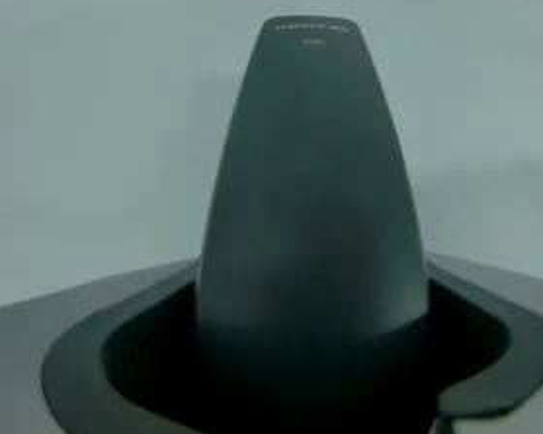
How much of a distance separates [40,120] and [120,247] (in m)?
0.10

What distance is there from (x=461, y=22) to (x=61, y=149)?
392 mm

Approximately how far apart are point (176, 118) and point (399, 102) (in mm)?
140

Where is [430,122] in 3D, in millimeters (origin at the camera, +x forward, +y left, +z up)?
(162, -100, 56)

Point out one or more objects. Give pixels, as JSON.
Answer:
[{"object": "table", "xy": [16, 98]}]

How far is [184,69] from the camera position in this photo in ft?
0.57

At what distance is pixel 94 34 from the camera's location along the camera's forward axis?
0.19 meters

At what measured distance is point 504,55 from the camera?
214mm

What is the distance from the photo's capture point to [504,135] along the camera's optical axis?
15.8 cm

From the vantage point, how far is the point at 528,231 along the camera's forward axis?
12.7cm

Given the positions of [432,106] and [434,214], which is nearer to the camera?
[434,214]

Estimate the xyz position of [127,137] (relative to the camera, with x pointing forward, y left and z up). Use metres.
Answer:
(0.149, 0.078, 0.039)

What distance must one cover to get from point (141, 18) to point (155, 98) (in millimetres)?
106

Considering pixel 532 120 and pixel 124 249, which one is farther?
pixel 532 120

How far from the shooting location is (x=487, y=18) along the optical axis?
0.26 metres

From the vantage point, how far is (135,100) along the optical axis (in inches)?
6.30

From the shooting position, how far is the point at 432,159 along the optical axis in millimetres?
148

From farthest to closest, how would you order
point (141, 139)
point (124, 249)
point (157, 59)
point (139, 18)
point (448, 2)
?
1. point (448, 2)
2. point (139, 18)
3. point (157, 59)
4. point (141, 139)
5. point (124, 249)
